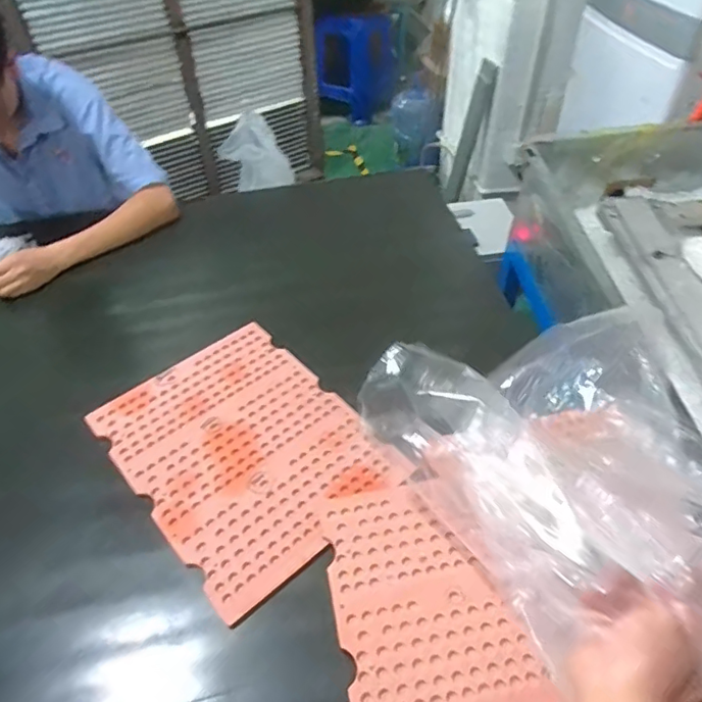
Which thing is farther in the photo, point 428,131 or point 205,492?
point 428,131

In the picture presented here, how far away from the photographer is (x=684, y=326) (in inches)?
36.36

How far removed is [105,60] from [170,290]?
1.187 meters

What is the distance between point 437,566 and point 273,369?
1.197 ft

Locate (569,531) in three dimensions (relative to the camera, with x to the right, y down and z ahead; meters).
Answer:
(0.187, 0.154, 0.489)

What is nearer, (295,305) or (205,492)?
(205,492)

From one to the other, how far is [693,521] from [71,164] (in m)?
1.194

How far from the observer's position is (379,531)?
66.5 cm

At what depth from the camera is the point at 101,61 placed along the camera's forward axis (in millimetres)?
1749

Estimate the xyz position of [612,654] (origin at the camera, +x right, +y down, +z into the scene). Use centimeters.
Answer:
(18.2, 21.1, 40.0)

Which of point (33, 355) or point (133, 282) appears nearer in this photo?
point (33, 355)

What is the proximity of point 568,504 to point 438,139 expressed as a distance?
6.876 ft

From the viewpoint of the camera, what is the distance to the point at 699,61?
3.848 feet

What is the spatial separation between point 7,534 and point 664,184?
1355mm

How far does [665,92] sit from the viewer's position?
123.8 cm

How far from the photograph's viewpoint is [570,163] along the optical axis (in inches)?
44.79

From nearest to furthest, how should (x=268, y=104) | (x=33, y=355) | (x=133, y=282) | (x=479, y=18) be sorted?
(x=33, y=355), (x=133, y=282), (x=479, y=18), (x=268, y=104)

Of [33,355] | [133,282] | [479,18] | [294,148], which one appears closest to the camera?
[33,355]

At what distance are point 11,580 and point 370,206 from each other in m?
0.804

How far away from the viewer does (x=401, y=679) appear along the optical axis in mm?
563

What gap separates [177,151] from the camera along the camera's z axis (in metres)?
2.129

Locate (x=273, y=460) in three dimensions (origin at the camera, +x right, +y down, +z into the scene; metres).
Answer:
(-0.100, 0.143, 0.744)

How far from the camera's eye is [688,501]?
65.3 centimetres
